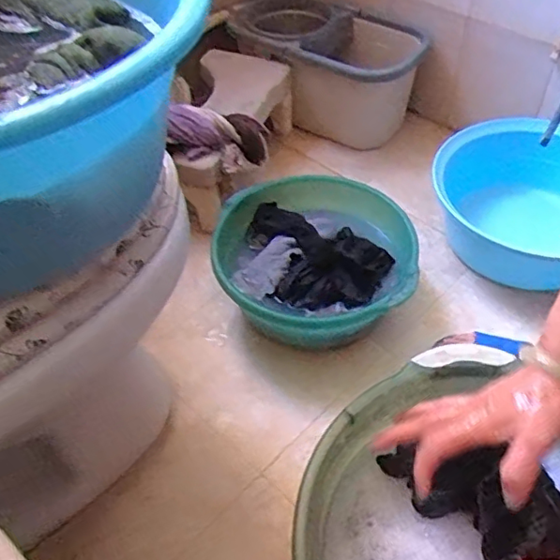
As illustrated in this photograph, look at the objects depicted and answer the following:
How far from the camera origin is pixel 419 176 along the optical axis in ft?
4.223

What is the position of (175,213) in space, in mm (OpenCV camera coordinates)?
(-111, -71, 613)

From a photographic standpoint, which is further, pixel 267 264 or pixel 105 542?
pixel 267 264

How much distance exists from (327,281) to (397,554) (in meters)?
0.513

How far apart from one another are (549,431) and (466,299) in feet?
2.178

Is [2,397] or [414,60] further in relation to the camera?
[414,60]

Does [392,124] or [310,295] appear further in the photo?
[392,124]

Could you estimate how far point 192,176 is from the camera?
1.028m

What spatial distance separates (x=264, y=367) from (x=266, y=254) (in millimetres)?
192

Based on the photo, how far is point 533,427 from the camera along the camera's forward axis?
0.382 metres

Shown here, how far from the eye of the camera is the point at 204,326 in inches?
40.03

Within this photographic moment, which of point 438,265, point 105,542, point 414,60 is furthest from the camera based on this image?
point 414,60

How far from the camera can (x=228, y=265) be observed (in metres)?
0.967

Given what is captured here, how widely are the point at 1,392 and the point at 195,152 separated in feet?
2.104

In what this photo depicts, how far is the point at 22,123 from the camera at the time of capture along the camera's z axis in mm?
326

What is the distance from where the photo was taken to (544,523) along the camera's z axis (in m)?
0.400

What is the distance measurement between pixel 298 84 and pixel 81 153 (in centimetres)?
97.6

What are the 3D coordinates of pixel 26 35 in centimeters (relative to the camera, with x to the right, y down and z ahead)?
(-23.8, -23.0, 55.0)

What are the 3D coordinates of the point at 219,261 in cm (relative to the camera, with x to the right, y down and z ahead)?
(-10.2, -3.1, 97.1)

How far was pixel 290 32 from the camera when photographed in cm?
134.2

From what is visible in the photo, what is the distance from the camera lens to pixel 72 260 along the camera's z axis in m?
0.500

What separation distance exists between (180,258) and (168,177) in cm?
8.7

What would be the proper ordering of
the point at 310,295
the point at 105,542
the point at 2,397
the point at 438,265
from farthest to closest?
the point at 438,265, the point at 310,295, the point at 105,542, the point at 2,397
